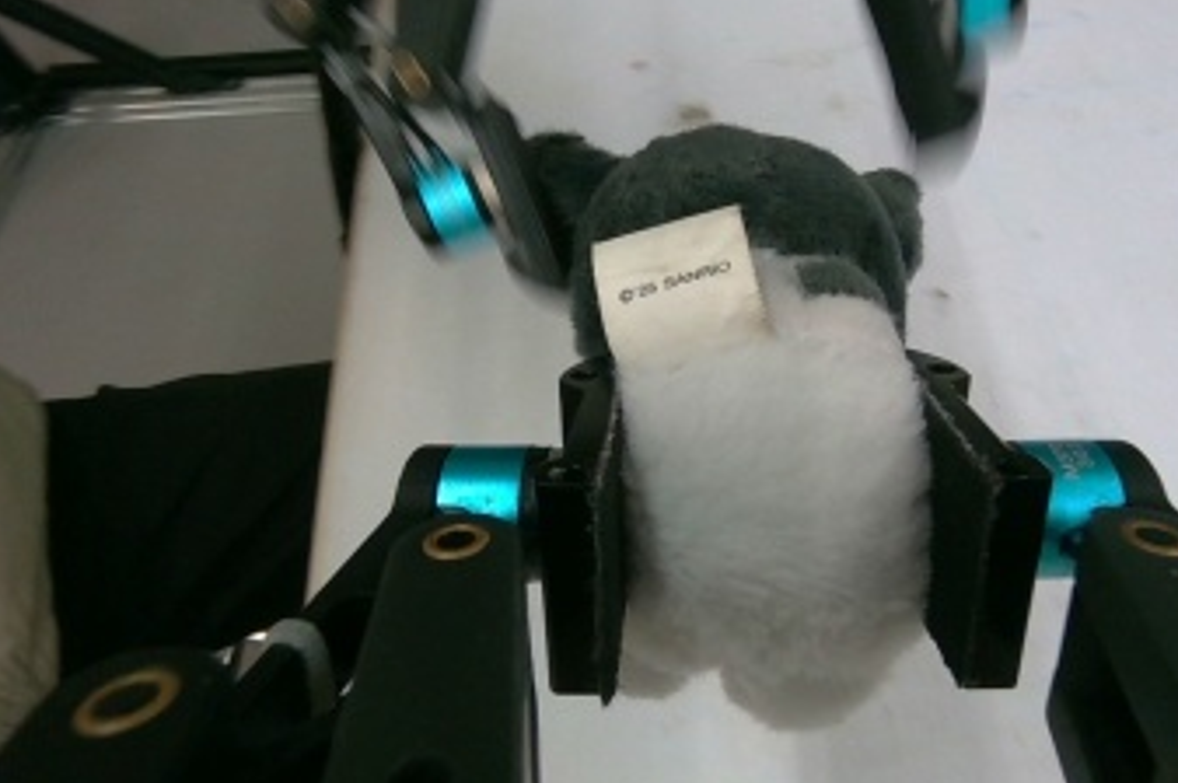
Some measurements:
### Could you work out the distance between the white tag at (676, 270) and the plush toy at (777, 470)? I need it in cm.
2.8 cm

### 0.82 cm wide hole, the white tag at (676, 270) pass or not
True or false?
false

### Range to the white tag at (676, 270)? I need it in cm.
9.5 cm

